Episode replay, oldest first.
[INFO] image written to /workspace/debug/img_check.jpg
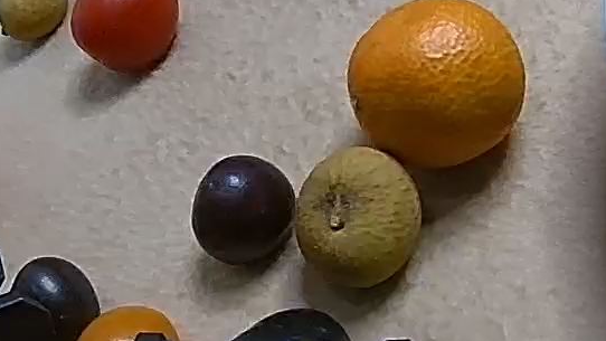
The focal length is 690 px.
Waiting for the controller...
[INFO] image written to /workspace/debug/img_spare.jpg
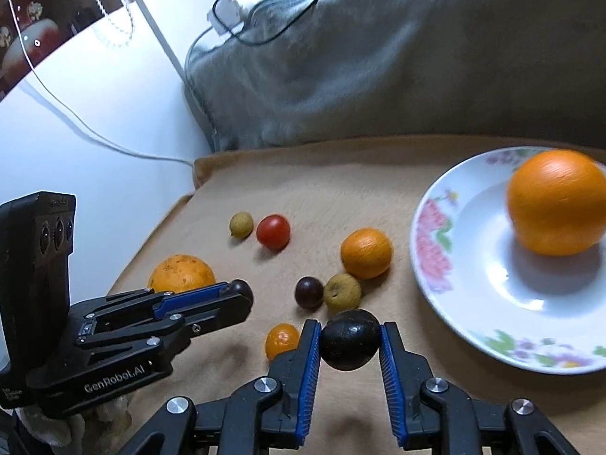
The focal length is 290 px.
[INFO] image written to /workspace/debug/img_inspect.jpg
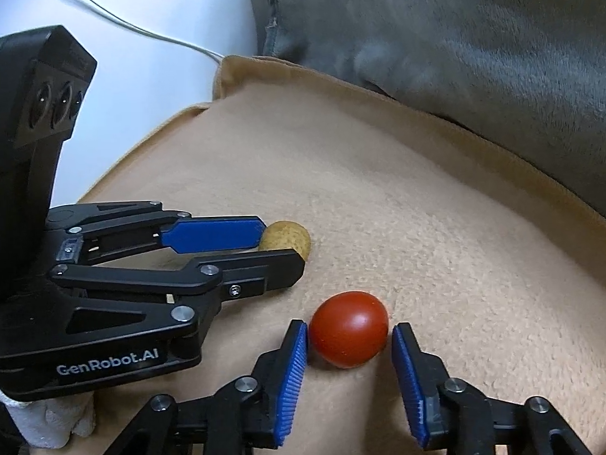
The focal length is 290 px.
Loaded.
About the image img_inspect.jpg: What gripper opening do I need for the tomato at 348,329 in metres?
0.030
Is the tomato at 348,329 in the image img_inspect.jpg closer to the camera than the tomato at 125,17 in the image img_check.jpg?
Yes
